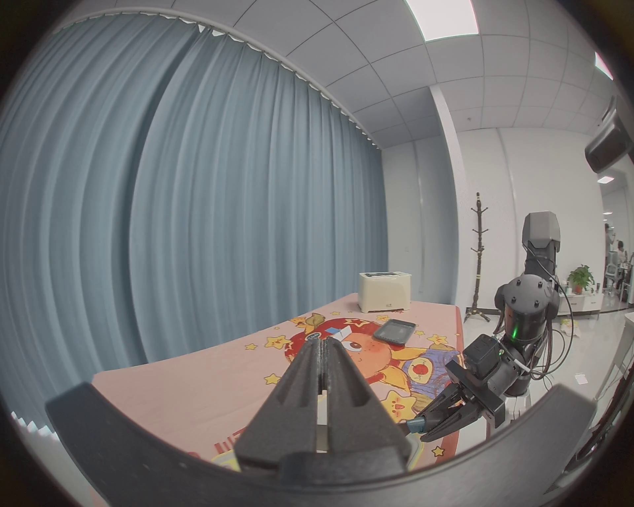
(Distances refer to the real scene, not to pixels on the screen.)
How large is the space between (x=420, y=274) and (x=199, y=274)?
2.889 meters

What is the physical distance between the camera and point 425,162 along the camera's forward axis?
7.598 ft

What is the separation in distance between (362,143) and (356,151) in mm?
314

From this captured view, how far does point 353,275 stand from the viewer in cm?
203.2

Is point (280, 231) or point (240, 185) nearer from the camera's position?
point (240, 185)

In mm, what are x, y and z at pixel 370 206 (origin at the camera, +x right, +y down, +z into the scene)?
(776, -643, 2346)

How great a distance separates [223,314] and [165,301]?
33.2 cm

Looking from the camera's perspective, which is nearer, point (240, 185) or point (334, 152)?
point (240, 185)

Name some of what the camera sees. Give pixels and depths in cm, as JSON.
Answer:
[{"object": "cream toaster", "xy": [384, 291], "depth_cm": 69.6}, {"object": "dark grey tray", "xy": [394, 329], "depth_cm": 52.4}]

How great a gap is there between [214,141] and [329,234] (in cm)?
122.6

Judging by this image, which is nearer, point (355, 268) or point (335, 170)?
point (335, 170)

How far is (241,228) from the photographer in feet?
3.281

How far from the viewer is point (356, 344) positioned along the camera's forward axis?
1.536 ft

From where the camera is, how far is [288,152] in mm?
1255

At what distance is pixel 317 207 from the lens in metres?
1.521

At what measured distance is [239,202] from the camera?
0.985 m

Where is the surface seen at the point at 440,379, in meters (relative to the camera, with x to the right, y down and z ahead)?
(0.271, 0.278, 0.268)

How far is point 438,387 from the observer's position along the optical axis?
0.247m
